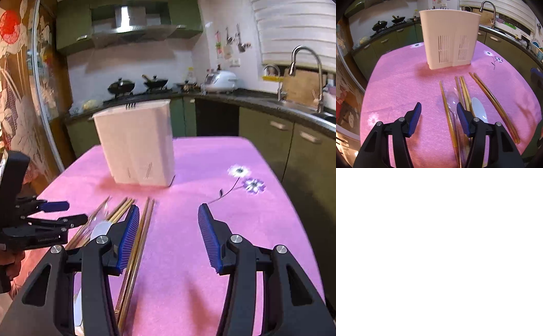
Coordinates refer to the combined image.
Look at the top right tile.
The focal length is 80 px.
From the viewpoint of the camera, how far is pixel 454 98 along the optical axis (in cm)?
16.1

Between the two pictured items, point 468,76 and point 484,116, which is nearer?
point 484,116

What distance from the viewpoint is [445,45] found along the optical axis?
6.65 inches

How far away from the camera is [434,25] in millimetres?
127

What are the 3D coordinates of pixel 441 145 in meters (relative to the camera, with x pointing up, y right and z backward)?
(-0.099, 0.004, -0.103)

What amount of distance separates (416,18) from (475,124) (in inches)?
76.94

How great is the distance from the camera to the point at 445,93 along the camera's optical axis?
6.64 inches

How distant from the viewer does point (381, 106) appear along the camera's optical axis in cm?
14.8

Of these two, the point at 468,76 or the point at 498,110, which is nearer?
the point at 498,110

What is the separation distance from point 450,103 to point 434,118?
45mm

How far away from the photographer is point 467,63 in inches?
9.03

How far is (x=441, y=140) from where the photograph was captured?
10.8 centimetres

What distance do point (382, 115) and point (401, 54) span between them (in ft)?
0.855

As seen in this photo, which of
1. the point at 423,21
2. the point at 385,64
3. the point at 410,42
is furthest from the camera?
the point at 410,42

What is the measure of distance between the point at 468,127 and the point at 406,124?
6.5 centimetres

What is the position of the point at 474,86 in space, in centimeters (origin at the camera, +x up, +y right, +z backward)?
(-0.5, 8.6, -17.8)

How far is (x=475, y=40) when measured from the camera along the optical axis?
0.550ft
